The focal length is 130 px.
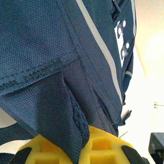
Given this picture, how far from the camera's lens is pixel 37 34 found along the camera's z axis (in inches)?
2.53

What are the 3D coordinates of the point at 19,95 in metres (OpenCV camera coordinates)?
(-0.031, 0.007, 0.065)

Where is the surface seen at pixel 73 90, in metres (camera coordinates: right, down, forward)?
(-0.006, 0.005, 0.081)

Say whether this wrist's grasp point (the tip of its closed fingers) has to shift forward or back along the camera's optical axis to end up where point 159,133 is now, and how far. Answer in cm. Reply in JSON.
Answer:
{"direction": "forward", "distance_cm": 12.9}

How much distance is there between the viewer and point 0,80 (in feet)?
0.201

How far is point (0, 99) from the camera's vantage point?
64 mm

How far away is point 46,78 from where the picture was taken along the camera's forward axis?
0.223 ft

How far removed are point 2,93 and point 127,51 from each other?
35.3 centimetres

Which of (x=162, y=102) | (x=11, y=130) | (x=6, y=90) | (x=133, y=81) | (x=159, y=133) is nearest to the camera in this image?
(x=6, y=90)

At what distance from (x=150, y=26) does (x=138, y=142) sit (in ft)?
1.640

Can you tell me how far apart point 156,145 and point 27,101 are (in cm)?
22.6

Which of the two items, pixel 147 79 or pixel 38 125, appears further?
pixel 147 79

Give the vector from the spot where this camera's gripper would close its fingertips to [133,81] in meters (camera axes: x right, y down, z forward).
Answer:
(0.215, -0.035, 0.475)

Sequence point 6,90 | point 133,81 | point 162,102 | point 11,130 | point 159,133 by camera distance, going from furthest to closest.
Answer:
1. point 162,102
2. point 133,81
3. point 159,133
4. point 11,130
5. point 6,90

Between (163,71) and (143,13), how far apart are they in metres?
0.314

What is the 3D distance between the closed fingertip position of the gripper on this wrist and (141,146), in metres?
0.688

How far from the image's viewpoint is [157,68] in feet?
2.118

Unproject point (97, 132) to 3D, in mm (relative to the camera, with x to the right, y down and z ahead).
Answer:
(9, 29, 78)

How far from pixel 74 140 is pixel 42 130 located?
17mm

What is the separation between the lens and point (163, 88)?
749 mm

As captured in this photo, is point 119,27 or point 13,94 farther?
point 119,27

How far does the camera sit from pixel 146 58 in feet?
2.029

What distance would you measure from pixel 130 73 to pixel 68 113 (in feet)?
1.259

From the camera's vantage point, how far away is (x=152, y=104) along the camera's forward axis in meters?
0.830

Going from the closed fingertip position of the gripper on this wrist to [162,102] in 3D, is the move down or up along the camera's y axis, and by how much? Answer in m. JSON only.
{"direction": "down", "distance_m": 0.096}

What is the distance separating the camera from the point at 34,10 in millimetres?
62

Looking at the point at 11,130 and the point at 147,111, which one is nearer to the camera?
the point at 11,130
